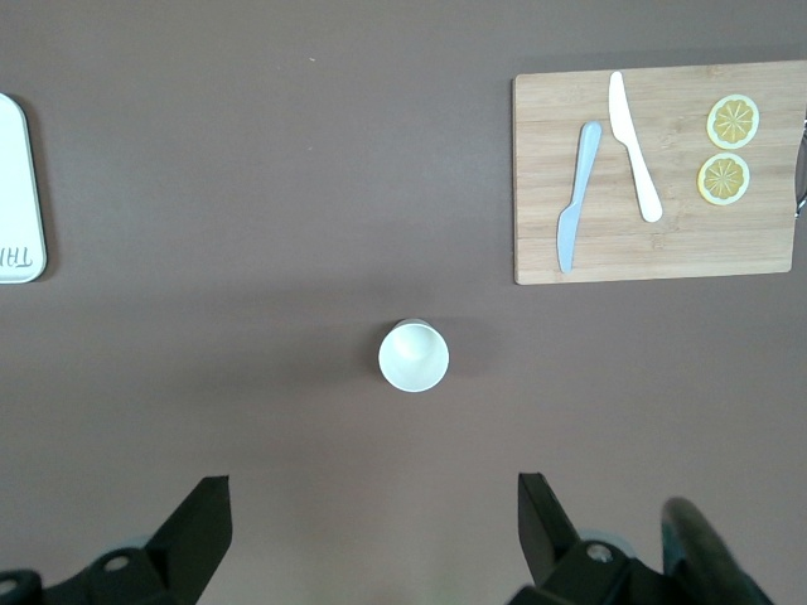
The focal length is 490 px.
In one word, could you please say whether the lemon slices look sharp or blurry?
Sharp

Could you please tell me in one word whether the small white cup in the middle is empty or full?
Empty

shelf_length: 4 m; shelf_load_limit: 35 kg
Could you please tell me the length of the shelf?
The shelf is 4 m long.

The upright white cup at (414, 357) — how far ahead of the fingertips along the approach axis? Measure in cm.
about 42.6 cm

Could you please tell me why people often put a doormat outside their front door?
People use a doormat so that shoes can be wiped clean before anyone steps inside.

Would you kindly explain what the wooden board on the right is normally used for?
It is normally used as a surface for cutting and preparing food.

